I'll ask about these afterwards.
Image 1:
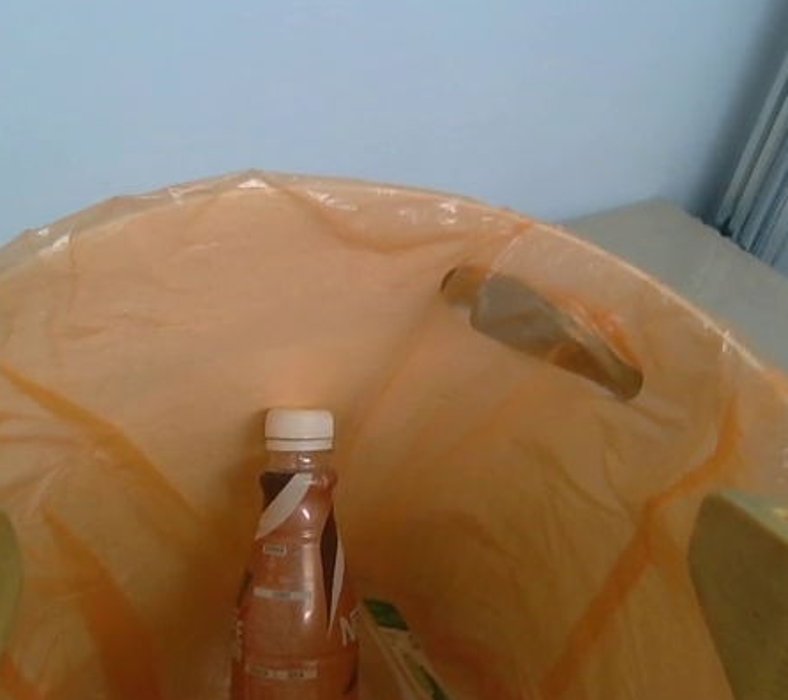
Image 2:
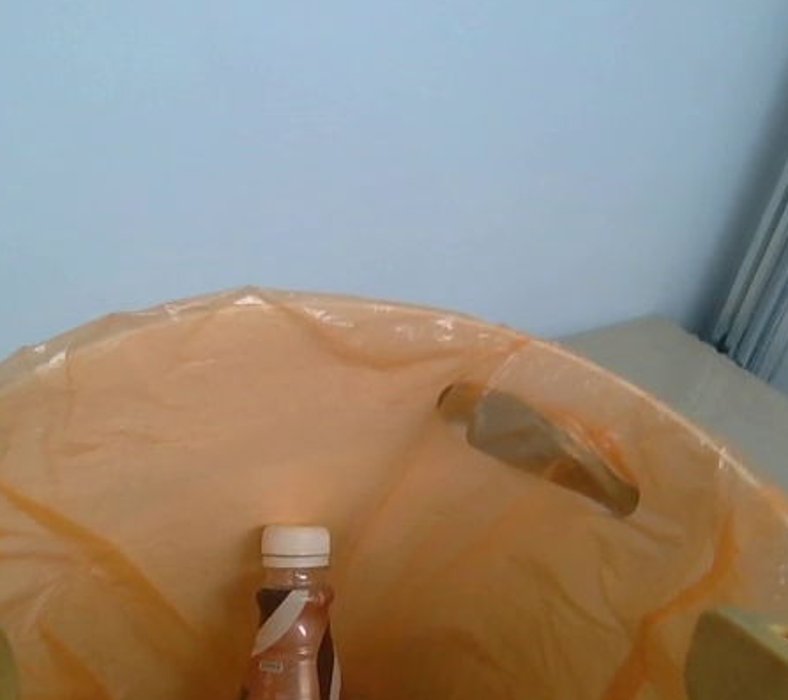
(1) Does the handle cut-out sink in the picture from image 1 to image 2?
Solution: yes
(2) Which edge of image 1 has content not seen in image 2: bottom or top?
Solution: bottom
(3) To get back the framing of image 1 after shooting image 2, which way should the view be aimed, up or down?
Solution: down
